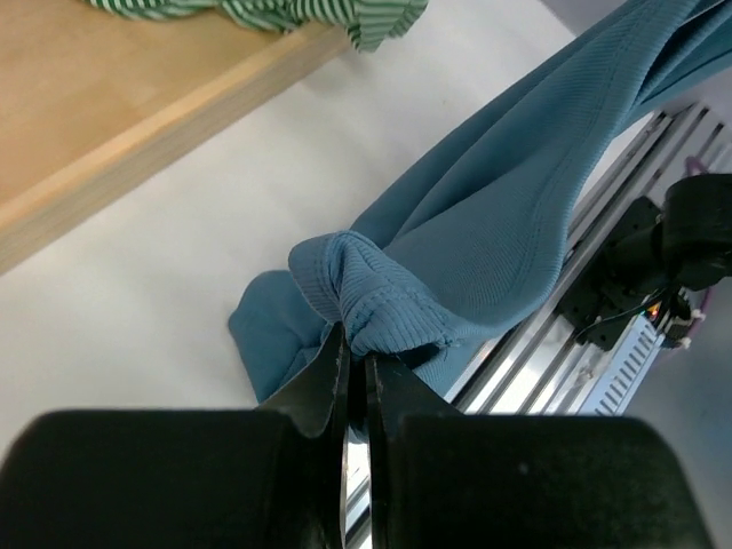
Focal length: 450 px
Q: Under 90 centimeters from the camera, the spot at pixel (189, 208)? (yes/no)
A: yes
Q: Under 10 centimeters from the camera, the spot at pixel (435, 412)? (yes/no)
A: yes
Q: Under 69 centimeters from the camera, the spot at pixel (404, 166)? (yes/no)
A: yes
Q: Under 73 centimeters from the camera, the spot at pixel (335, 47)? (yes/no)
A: yes
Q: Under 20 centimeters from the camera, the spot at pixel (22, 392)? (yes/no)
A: no
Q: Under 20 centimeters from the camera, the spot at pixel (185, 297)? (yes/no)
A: no
